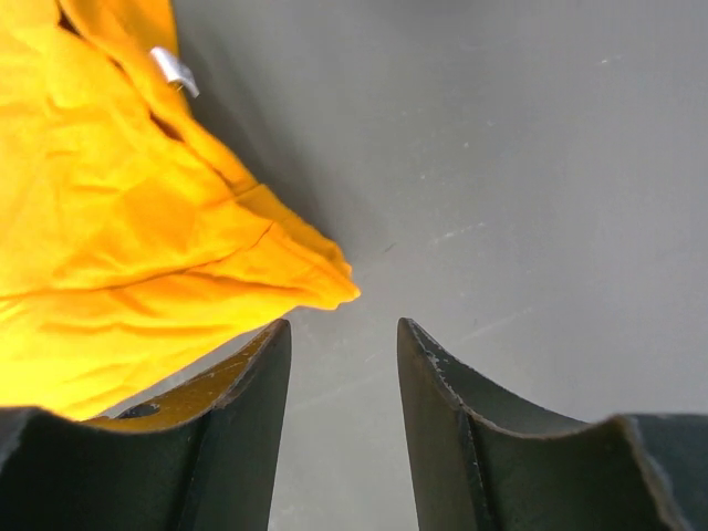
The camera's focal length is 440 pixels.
To reach the orange cloth at pixel (146, 251) from the image centre, should the gripper move away from or towards the image's right edge? away from
Moving the orange cloth at pixel (146, 251) the least distance sideways to touch a side border, which border, right or left, would it touch? left
